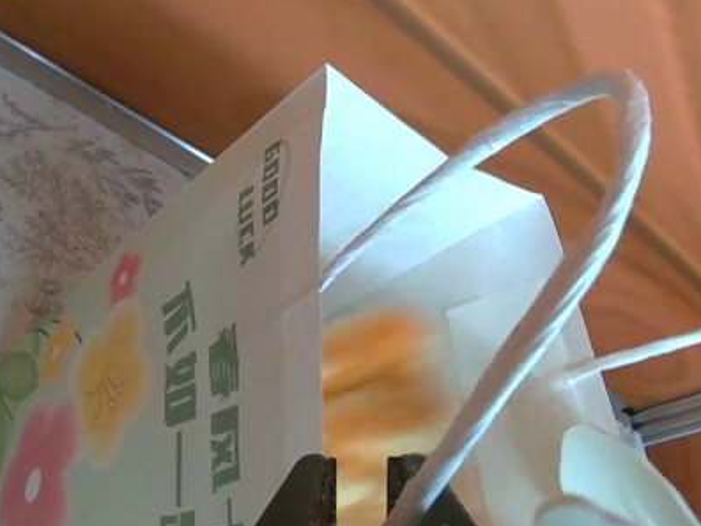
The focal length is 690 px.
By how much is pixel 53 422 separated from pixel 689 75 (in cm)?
46.9

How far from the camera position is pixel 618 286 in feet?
2.326

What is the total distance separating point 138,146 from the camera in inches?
19.15

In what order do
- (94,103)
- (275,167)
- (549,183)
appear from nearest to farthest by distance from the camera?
(275,167) < (94,103) < (549,183)

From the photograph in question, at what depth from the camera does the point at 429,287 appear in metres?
0.267

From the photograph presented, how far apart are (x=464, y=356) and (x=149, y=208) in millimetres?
287

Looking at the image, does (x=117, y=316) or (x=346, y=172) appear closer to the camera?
(x=346, y=172)

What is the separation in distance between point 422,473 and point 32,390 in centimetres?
25.4

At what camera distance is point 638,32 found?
0.466 m

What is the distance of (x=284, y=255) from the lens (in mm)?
170

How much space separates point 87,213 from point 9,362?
0.132 metres

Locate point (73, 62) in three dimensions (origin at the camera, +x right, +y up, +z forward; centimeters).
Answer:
(-19.6, 14.2, 48.5)

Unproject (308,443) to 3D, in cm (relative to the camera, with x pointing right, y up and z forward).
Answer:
(-0.8, -3.6, 13.8)

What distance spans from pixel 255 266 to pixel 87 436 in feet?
0.331

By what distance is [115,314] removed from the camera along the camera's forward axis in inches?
9.80

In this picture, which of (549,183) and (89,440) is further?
(549,183)

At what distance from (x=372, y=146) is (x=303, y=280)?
6.3cm

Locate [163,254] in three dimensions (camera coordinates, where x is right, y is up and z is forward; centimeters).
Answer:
(-6.3, 0.3, 23.3)

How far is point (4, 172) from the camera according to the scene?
1.320ft

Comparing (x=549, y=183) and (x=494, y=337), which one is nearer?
(x=494, y=337)

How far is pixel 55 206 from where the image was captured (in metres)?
0.418

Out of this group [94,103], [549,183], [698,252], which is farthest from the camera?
[698,252]

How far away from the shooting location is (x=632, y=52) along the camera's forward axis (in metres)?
0.478
